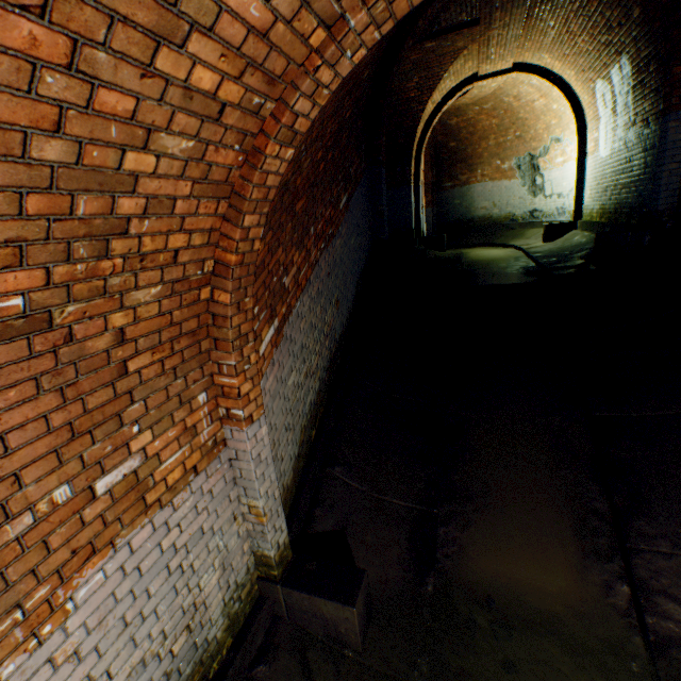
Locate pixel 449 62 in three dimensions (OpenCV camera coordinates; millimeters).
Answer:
(2583, -6589, 8062)

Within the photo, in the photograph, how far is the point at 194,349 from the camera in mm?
2242

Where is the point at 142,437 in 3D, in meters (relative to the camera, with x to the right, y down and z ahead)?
(-1.14, 0.56, 1.95)

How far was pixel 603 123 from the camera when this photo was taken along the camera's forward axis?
7652 millimetres

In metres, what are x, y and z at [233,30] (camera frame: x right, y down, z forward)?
(-0.38, -1.10, 1.21)

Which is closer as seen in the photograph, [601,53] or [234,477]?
[234,477]

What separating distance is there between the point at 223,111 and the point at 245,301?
1.16 m

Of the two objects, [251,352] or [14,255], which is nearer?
[14,255]

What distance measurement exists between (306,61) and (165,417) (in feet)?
6.77

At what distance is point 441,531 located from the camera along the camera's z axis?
368 centimetres

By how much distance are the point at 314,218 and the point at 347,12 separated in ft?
8.45

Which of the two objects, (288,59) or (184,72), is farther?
(288,59)

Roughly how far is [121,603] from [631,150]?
9.51m

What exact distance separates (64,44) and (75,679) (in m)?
2.63

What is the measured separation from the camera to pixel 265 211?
7.04 ft

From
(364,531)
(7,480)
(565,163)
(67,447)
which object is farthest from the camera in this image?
(565,163)

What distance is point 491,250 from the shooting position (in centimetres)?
1144

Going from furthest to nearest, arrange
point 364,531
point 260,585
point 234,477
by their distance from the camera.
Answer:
point 364,531 → point 260,585 → point 234,477

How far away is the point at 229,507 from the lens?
2727mm

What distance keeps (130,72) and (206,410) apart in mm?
1941

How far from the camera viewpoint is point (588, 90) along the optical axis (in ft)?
26.1

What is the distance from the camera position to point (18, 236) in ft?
3.70

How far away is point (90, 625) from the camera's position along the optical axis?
174 cm
